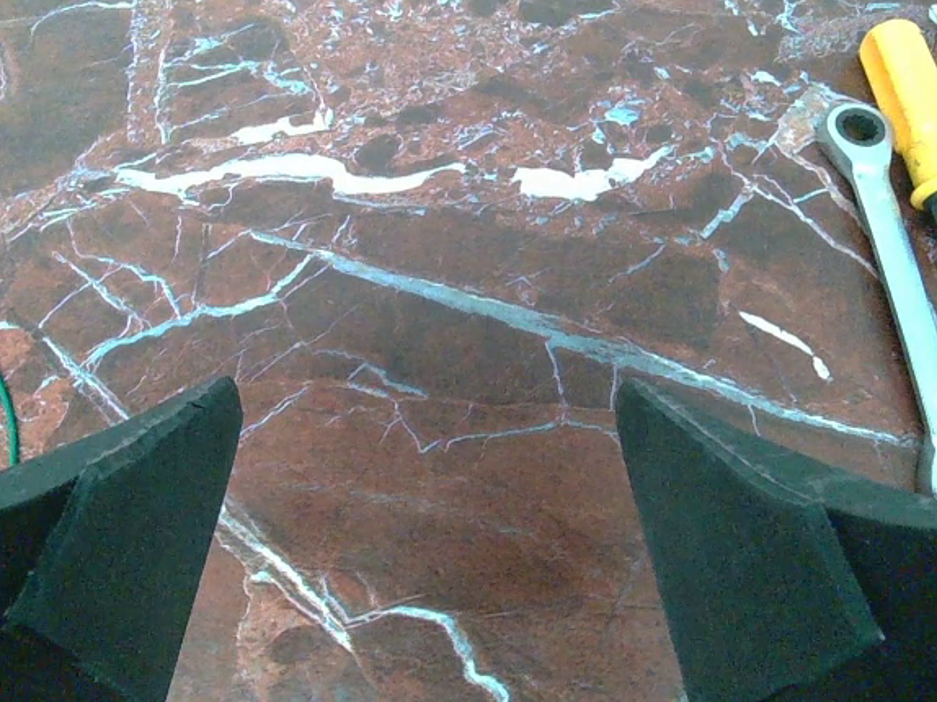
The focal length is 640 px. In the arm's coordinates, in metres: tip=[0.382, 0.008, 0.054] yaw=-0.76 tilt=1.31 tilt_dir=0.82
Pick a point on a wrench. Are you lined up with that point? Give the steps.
Wrench: at (854, 134)
Spot straight below the gripper: (418, 440)
Offset right in the picture ≈ 0.151 m
Offset up in the picture ≈ 0.102 m
Picture right, in the arm's axes = (cos(yaw), sin(yaw)) = (cos(-0.76), sin(-0.76)) = (0.725, -0.689)
Picture up, in the arm's axes = (-sin(yaw), cos(yaw)) = (0.689, 0.725)
Move = offset right × picture right + offset up × picture up = 0.151 × (0.725, -0.689) + 0.102 × (0.689, 0.725) = (0.180, -0.030) m
Goal = tip + move = (0.382, 0.008) + (0.180, -0.030) = (0.562, -0.022) m
Distance to move = √(0.180² + (-0.030)²) = 0.182 m
Lined up (within 0.02 m)? 0.182 ≥ 0.02, so no
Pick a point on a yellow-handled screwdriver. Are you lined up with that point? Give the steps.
Yellow-handled screwdriver: at (901, 66)
Spot straight below the gripper: (418, 440)
Offset right in the picture ≈ 0.165 m
Offset up in the picture ≈ 0.121 m
Picture right, in the arm's axes = (cos(yaw), sin(yaw)) = (cos(-0.76), sin(-0.76)) = (0.725, -0.689)
Picture up, in the arm's axes = (-sin(yaw), cos(yaw)) = (0.689, 0.725)
Move = offset right × picture right + offset up × picture up = 0.165 × (0.725, -0.689) + 0.121 × (0.689, 0.725) = (0.203, -0.026) m
Goal = tip + move = (0.382, 0.008) + (0.203, -0.026) = (0.585, -0.018) m
Distance to move = √(0.203² + (-0.026)²) = 0.205 m
Lined up (within 0.02 m)? 0.205 ≥ 0.02, so no
